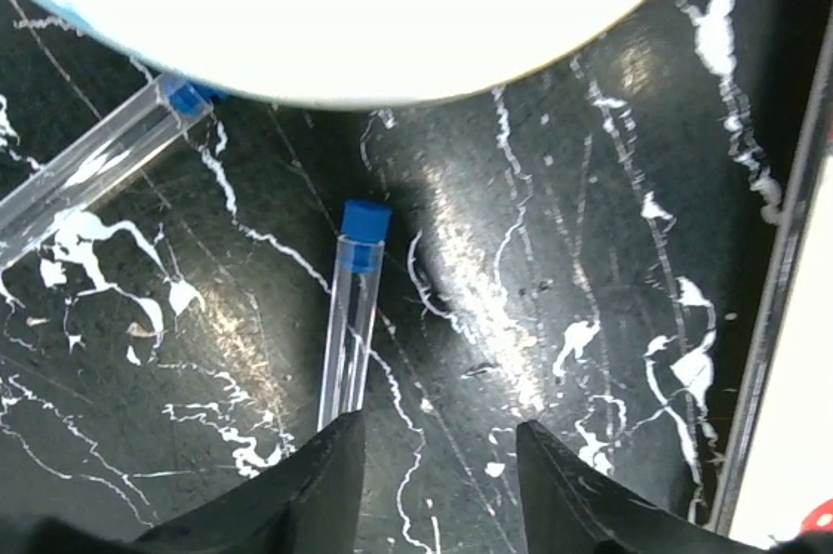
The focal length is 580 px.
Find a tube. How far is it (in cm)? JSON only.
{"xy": [365, 225], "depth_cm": 15.9}
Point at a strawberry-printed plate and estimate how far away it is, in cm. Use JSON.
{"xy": [826, 443], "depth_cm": 22.4}
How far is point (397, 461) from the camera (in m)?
0.20
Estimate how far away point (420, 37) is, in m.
0.09
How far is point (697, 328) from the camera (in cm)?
20.2
